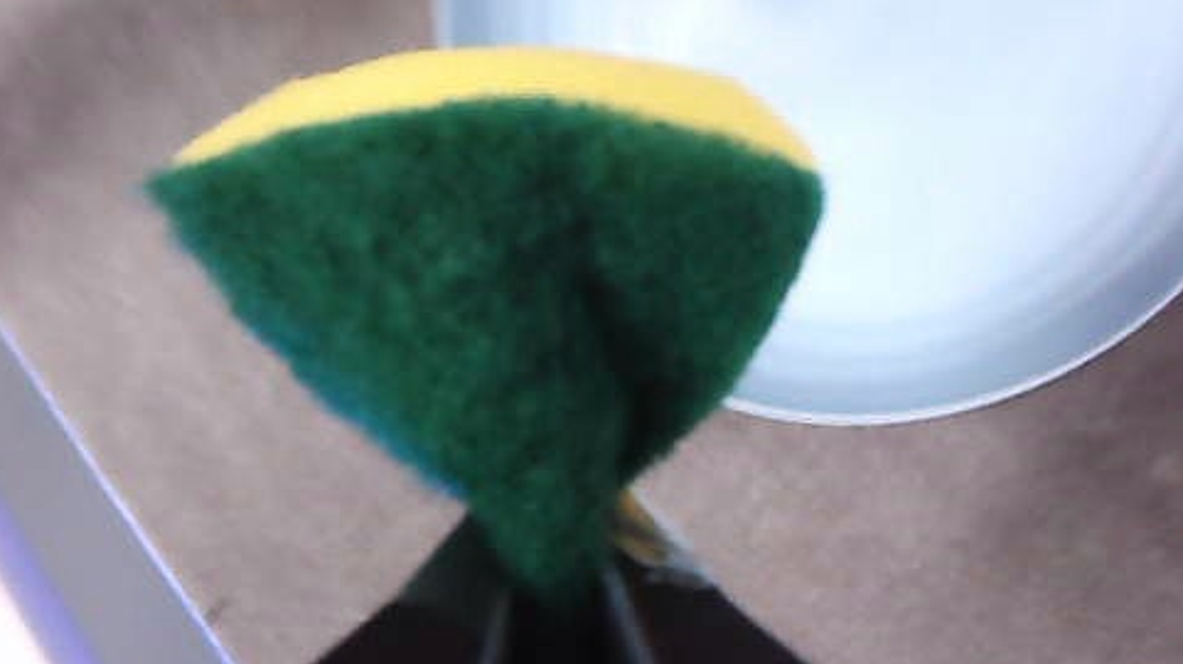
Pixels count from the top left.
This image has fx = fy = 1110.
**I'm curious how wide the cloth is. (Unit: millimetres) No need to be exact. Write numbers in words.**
forty-six millimetres

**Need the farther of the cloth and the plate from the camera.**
the plate

